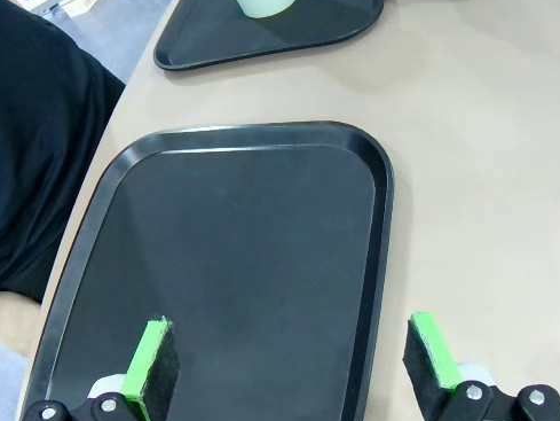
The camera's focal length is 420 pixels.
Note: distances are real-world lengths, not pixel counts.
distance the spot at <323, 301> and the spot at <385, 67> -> Approximately 8.4 inches.
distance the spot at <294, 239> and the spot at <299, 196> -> Approximately 1.3 inches.
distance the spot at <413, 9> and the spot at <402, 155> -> Approximately 7.3 inches.
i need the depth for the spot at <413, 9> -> Estimated at 14.6 inches.
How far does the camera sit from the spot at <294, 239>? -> Depth: 11.3 inches.
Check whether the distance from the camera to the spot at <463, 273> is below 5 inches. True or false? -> False.
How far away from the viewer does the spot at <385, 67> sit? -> Roughly 13.5 inches.
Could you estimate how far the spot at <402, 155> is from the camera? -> I'd estimate 11.6 inches.
